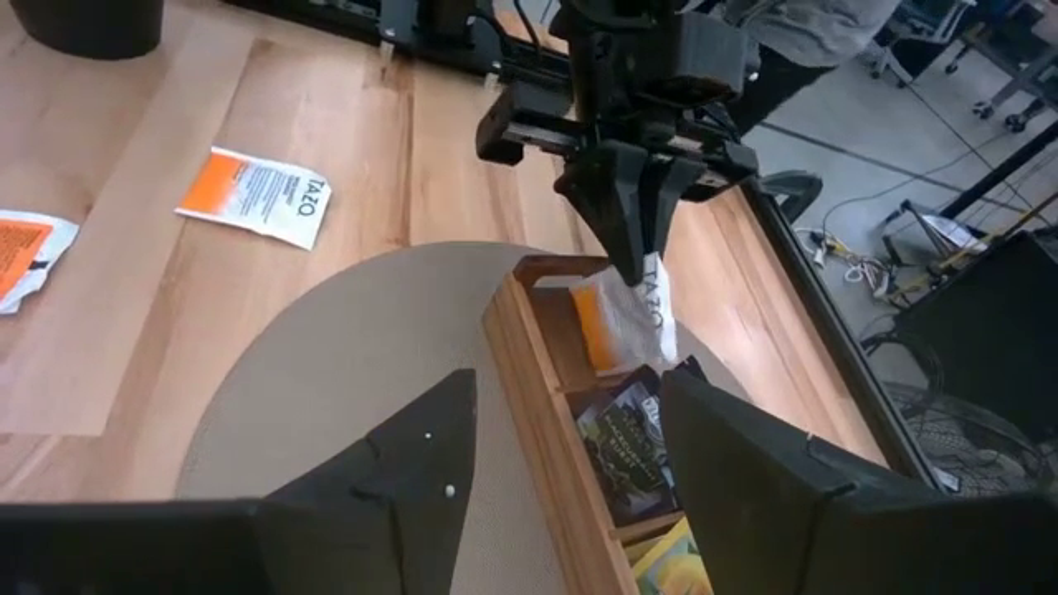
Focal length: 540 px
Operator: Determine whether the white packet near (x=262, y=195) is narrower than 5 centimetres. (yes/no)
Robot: No.
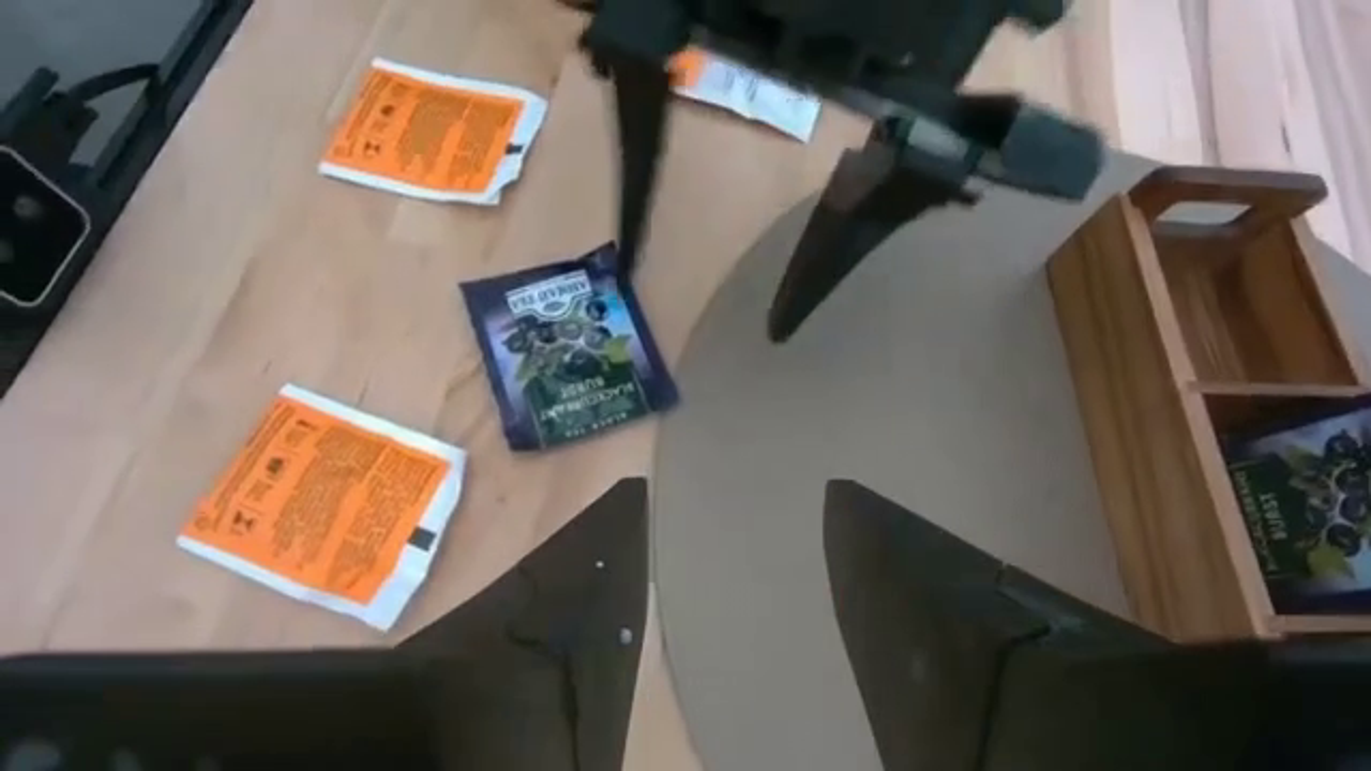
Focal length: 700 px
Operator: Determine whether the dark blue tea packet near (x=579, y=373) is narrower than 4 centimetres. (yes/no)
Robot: No.
